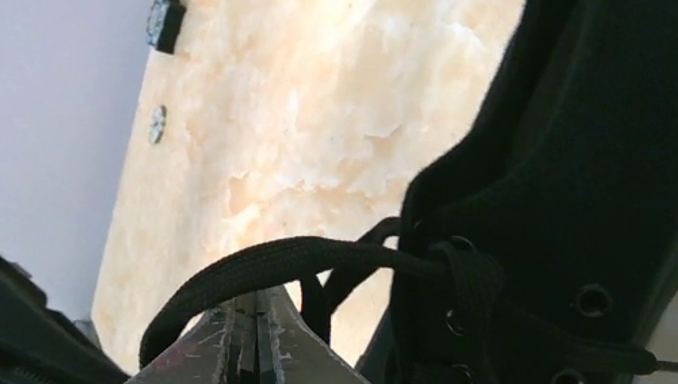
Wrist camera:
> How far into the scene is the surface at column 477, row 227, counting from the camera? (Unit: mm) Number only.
143
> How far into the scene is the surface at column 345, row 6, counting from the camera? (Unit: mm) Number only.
322
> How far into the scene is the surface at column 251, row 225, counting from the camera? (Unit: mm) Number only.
369
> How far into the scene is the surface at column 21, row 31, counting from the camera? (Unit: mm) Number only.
617
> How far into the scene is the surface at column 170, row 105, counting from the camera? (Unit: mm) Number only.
552
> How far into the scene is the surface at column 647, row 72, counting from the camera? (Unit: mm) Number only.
125
